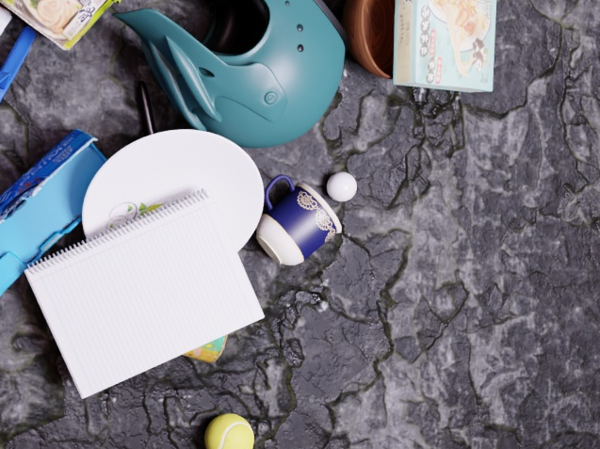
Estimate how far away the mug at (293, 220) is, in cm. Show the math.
Edges: (268, 183), (318, 249)
Real size: about 10.9 cm
Size in the image = sqrt((318 - 268)^2 + (249 - 183)^2) = 83 px
Focal length: about 860 px
Distance = focal length * real size / size in the image = 860 * 10.9 / 83 = 112.9 cm
